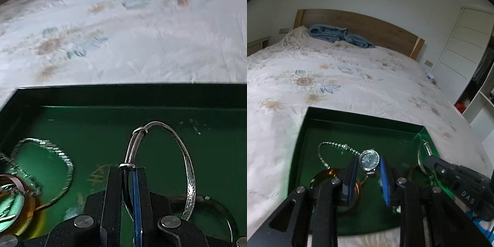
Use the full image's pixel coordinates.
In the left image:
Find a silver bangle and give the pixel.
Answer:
[184, 156]

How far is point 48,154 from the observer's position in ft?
0.836

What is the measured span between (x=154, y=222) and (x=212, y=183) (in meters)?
0.118

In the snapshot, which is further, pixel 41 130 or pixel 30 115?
pixel 30 115

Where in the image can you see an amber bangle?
[2, 208]

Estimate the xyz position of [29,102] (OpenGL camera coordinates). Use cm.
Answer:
(-13.0, 2.8, -31.9)

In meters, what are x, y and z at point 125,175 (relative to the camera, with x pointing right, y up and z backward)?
(0.001, -0.027, -0.123)

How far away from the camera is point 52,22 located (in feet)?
1.936

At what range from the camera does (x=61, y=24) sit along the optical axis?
1.814 feet

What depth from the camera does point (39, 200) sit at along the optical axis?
0.215 metres

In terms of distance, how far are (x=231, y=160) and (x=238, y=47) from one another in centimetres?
18.3

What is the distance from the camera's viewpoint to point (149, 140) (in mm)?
234

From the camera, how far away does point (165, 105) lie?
0.255 m

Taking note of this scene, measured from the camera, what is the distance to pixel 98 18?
0.507m

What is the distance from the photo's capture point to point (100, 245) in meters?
0.078

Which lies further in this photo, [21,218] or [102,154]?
[102,154]

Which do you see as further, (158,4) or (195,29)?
(158,4)

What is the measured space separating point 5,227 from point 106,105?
0.172m

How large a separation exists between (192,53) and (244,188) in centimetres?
20.6
